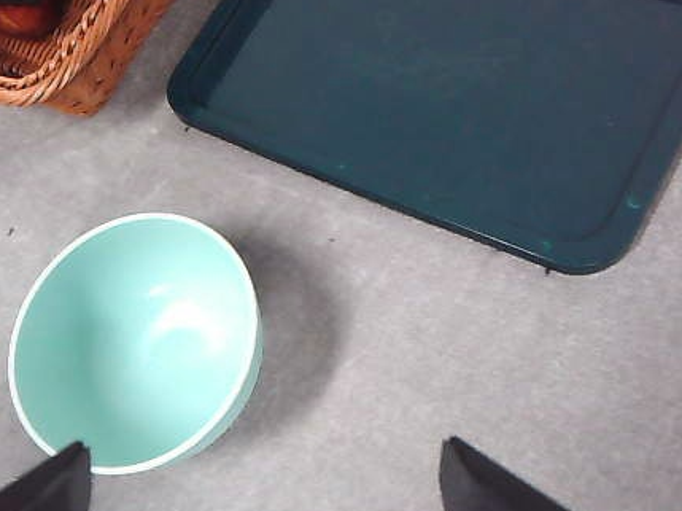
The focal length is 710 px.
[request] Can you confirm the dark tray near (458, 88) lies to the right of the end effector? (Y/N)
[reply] Y
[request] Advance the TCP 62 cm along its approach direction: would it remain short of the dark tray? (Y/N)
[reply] N
